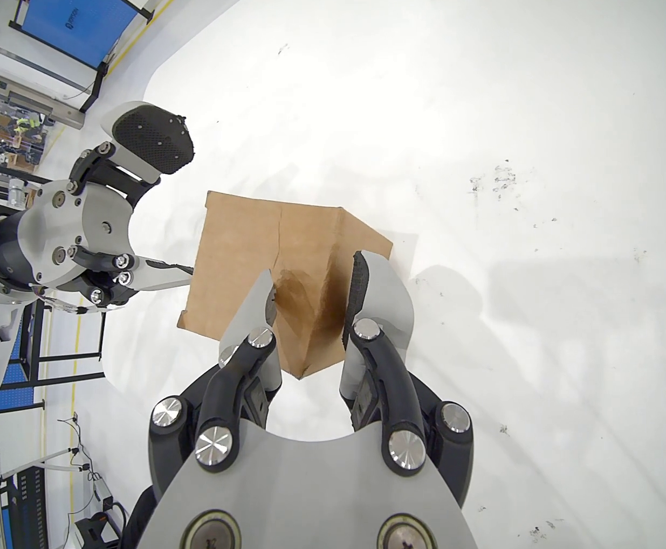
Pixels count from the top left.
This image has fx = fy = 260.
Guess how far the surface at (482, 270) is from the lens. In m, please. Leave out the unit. 0.150
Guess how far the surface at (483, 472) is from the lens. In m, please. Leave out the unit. 0.139
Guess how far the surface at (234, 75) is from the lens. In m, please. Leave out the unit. 0.305
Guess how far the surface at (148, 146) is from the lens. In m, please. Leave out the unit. 0.169
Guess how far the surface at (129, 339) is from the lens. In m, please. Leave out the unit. 0.388
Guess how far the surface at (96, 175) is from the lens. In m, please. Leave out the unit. 0.161
